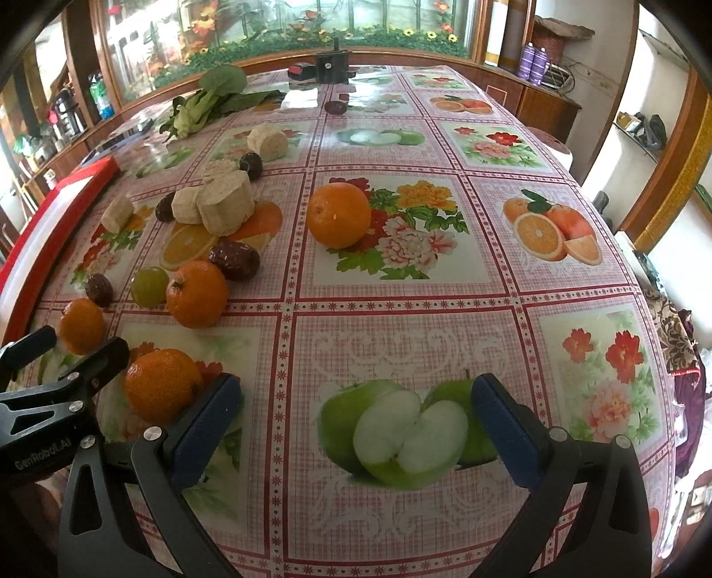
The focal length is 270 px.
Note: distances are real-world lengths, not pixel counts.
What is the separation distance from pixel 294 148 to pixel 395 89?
0.24 m

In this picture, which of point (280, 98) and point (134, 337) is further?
point (280, 98)

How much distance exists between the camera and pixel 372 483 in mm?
88

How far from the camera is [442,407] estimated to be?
0.10 metres

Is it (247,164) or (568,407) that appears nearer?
(568,407)

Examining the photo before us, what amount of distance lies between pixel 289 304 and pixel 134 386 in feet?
0.28

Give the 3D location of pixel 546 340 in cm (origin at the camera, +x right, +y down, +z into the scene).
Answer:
(10.1, 2.3, 11.6)

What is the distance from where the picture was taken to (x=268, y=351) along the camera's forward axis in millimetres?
120

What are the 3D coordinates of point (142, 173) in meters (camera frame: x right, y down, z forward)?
(-0.245, -0.143, 0.221)

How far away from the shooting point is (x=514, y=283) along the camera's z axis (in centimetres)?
13.6

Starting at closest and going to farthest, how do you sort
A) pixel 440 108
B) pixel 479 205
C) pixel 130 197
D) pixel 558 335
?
pixel 558 335 → pixel 479 205 → pixel 130 197 → pixel 440 108

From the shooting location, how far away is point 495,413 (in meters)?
0.08

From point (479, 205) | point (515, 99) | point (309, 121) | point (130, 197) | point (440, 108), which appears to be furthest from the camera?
point (515, 99)

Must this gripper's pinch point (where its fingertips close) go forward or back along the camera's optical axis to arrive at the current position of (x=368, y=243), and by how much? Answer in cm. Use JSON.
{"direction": "forward", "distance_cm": 2.4}

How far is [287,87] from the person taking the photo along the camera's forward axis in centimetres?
35.2

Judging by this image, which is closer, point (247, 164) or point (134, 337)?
point (134, 337)

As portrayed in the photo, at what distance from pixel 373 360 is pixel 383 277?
4.5 cm

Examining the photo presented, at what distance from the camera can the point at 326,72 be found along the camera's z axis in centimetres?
33.9

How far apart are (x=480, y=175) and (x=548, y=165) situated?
0.10 meters

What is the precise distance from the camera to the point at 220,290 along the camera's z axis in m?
0.12

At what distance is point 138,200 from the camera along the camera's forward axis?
191 mm

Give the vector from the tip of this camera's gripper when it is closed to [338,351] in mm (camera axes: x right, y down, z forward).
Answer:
(-8, -12, -10)

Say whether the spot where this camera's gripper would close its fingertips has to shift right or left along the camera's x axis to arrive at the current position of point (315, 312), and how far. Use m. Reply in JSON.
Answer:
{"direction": "left", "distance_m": 0.020}

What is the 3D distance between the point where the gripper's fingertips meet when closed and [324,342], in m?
0.02

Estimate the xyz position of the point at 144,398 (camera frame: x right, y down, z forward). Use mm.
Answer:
(-85, 41, 81)

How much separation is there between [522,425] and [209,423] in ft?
0.34

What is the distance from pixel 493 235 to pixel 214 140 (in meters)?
0.29
